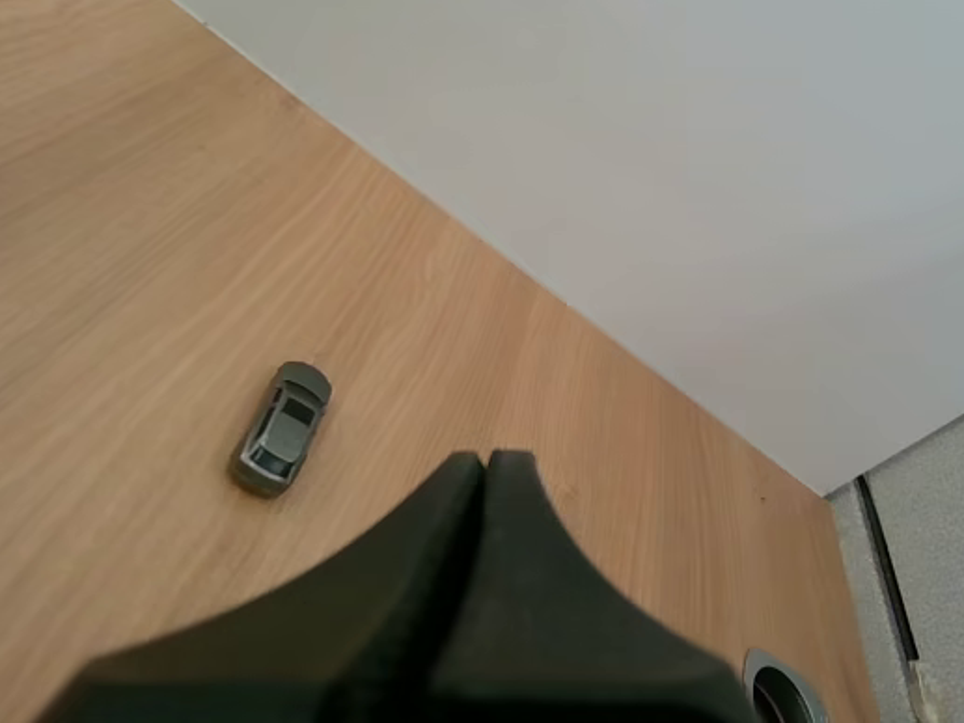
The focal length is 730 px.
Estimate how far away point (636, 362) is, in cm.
56.8
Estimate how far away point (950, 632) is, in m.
0.48
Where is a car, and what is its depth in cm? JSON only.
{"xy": [271, 457], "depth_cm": 29.1}
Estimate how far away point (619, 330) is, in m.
0.56
